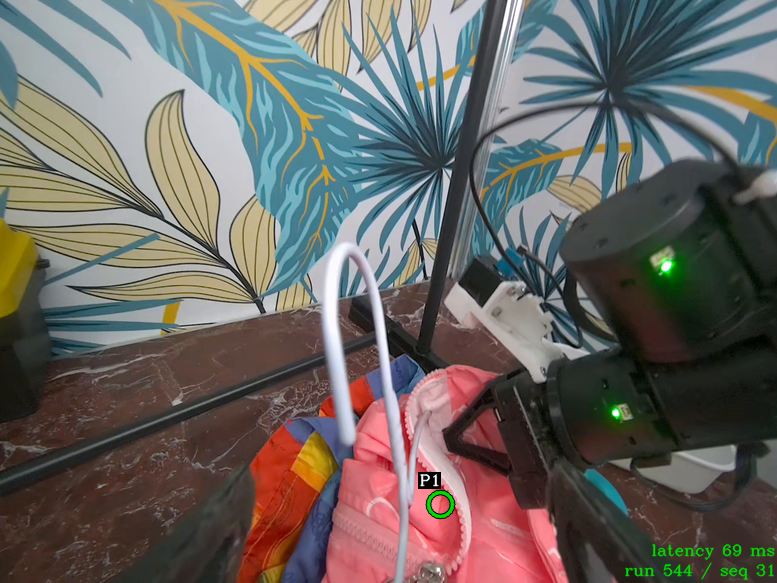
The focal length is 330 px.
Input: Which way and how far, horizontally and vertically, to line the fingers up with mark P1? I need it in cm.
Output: right 2.3 cm, down 10.2 cm
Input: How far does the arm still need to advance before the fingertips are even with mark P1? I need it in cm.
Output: 5.4 cm
